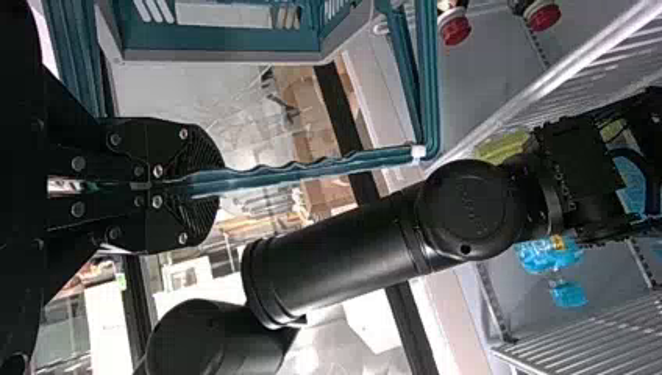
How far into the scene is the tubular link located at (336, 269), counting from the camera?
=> 26.0 cm
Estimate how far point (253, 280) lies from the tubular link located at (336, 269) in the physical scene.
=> 6.9 cm
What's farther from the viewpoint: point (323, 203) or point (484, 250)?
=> point (323, 203)
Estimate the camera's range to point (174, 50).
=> 33.0 cm
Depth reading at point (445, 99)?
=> 68.0 cm
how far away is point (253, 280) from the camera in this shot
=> 27.3 cm
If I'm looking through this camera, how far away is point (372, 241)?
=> 25.6 cm
